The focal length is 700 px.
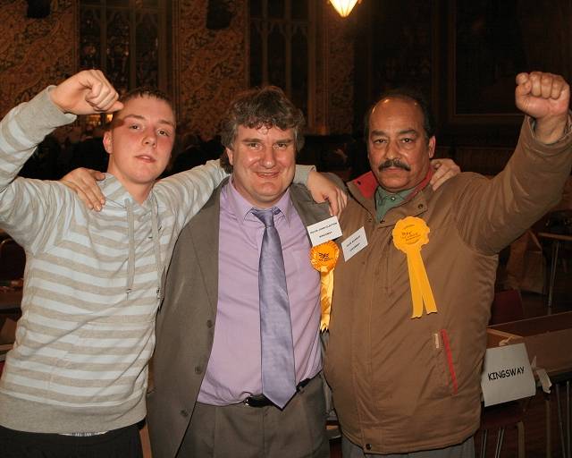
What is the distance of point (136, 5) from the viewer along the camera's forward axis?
1307 centimetres

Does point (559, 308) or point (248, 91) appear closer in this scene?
point (248, 91)

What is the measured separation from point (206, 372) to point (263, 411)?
23 centimetres

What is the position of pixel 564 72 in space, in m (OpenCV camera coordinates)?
(4.05, -2.27, 10.11)

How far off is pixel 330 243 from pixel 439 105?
1067 cm

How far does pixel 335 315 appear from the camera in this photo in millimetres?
2424

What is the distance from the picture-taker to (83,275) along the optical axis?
1.86 m

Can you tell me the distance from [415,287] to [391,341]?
197mm

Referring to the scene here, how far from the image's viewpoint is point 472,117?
39.1 feet

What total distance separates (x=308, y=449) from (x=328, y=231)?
76 cm

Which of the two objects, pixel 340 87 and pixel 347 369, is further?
pixel 340 87

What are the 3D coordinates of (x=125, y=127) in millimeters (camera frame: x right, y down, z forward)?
(-490, -310, 2123)

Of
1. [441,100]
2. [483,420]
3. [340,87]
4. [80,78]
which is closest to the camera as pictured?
[80,78]

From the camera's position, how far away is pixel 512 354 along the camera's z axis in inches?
111

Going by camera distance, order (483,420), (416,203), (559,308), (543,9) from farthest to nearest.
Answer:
(543,9), (559,308), (483,420), (416,203)

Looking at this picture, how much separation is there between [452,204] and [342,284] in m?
0.46

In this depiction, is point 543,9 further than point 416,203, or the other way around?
point 543,9

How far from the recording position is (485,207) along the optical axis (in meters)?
2.16

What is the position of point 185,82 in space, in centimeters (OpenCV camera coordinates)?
(-190, -276, 1316)

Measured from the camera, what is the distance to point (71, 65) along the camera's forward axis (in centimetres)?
1230

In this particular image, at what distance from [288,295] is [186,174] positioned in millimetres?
580

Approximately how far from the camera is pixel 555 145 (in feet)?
6.28

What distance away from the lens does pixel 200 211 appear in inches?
95.4
